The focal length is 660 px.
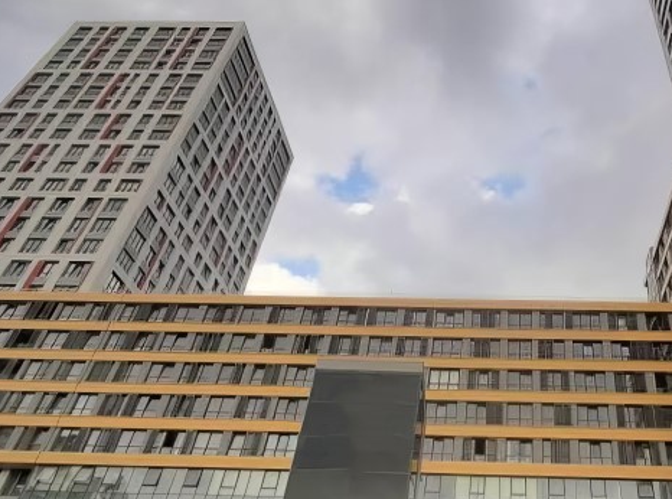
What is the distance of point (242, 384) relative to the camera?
163 feet

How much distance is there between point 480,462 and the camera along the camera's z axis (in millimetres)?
40184

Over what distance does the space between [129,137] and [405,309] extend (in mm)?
42685

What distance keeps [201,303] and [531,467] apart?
2942cm

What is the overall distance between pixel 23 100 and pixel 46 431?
162 feet

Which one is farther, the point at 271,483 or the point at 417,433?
the point at 271,483

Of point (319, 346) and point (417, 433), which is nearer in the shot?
point (417, 433)

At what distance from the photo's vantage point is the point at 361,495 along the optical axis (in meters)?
19.2

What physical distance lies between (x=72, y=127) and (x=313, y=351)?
1829 inches

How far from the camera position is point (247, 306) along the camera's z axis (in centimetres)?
5488

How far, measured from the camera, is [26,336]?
5824 cm

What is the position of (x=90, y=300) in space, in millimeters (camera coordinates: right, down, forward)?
(-18982, 4368, 59071)

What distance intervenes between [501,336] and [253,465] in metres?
19.0

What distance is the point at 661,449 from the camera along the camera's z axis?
125 ft

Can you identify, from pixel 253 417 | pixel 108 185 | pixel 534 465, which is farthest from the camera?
pixel 108 185

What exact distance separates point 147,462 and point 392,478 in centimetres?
3140

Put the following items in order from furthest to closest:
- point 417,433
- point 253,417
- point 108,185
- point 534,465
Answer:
point 108,185 → point 253,417 → point 534,465 → point 417,433

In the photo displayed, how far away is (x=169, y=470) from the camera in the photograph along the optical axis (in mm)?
46035

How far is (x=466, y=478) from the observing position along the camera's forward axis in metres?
39.5

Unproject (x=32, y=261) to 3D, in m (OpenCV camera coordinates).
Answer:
(-26.46, 1.39, 67.76)

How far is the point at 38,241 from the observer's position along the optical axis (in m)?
70.1

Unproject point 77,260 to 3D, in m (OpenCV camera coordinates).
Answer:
(-22.55, 1.25, 67.03)

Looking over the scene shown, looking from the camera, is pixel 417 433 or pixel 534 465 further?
pixel 534 465
